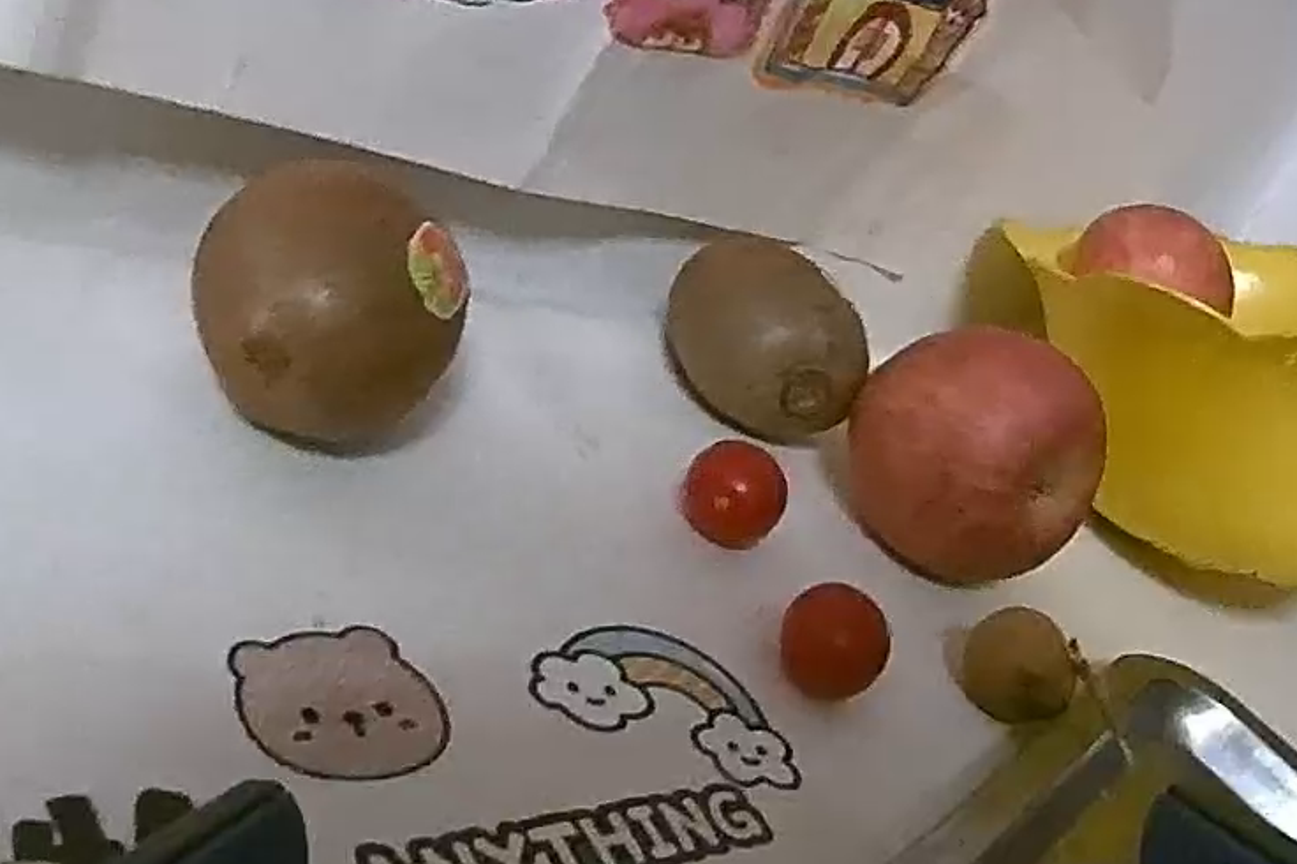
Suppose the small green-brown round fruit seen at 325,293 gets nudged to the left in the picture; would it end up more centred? no
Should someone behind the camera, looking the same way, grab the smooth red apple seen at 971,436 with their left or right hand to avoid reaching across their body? right
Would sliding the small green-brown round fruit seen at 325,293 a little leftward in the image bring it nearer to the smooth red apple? no
